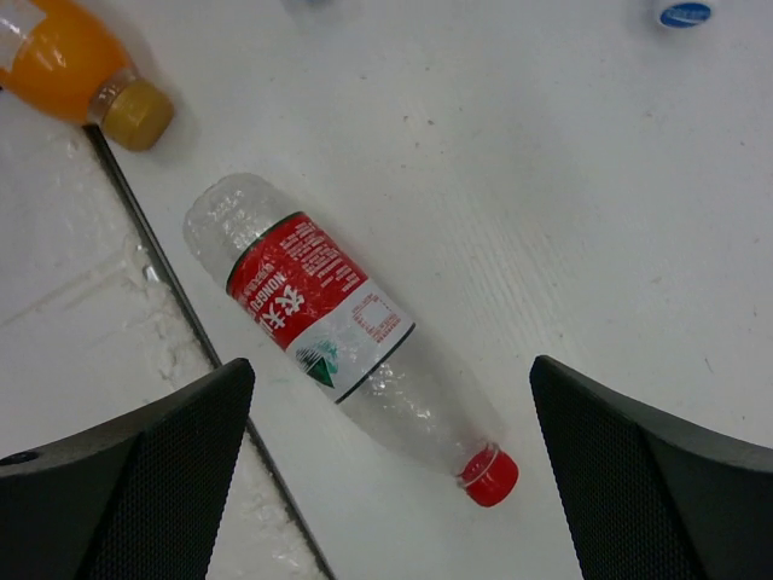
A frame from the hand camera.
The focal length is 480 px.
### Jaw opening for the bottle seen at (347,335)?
Roughly 5.7 cm.

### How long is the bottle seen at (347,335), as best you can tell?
Roughly 23.4 cm.

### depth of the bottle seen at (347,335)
I'd say 23.5 cm.

